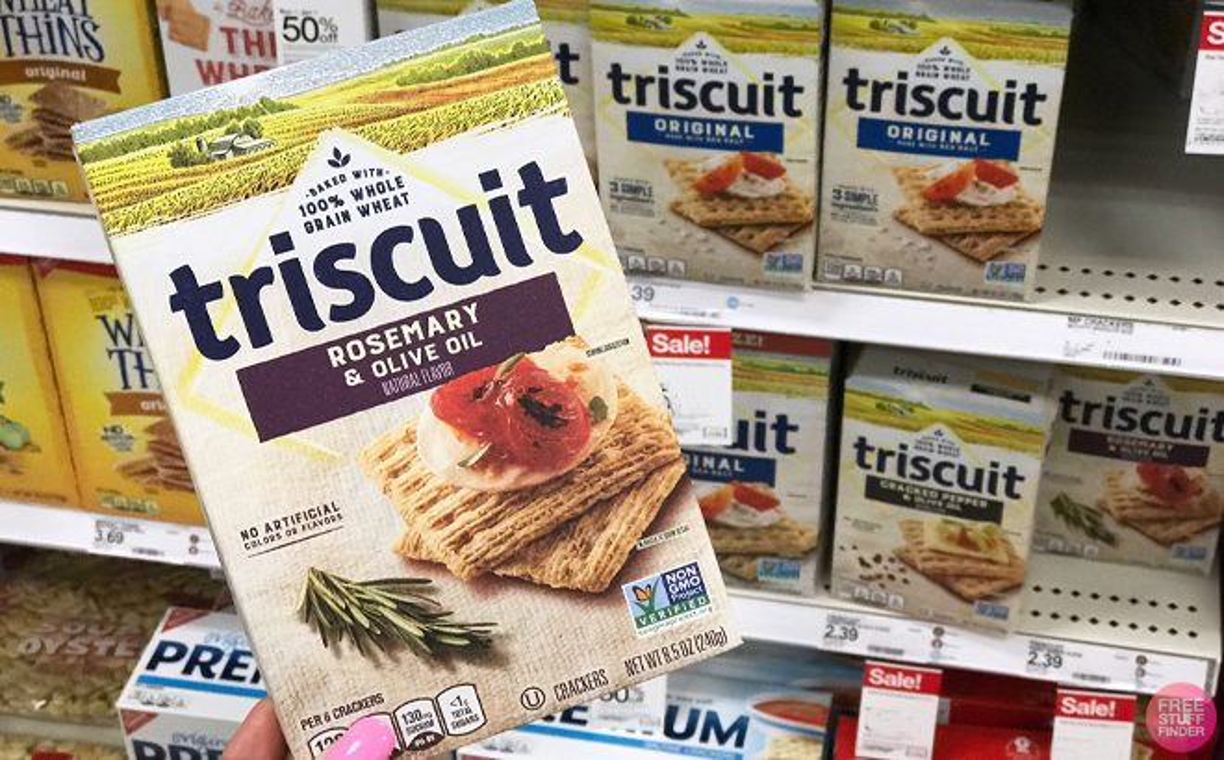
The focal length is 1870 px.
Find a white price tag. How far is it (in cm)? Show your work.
Location: (154, 542)
Endpoints: (93, 532), (216, 551)
Size in the image = √((216 - 93)² + (551 - 532)²) = 124 px
Physical size ≈ 10.1 cm
Depth = focal length × physical size / size in the image = 1870 × 10.1 / 124 = 152.3 cm
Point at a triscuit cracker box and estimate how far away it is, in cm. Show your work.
Location: (941, 484)
Endpoints: (930, 618), (948, 354)
Size in the image = √((948 - 930)² + (618 - 354)²) = 265 px
Physical size ≈ 19.1 cm
Depth = focal length × physical size / size in the image = 1870 × 19.1 / 265 = 134.8 cm
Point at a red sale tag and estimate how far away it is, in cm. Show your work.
Location: (694, 380)
Endpoints: (679, 327), (713, 443)
Size in the image = √((713 - 679)² + (443 - 327)²) = 121 px
Physical size ≈ 8.7 cm
Depth = focal length × physical size / size in the image = 1870 × 8.7 / 121 = 134.5 cm
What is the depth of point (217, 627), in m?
1.658
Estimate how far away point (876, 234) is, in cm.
129.1
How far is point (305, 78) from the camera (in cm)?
99.6
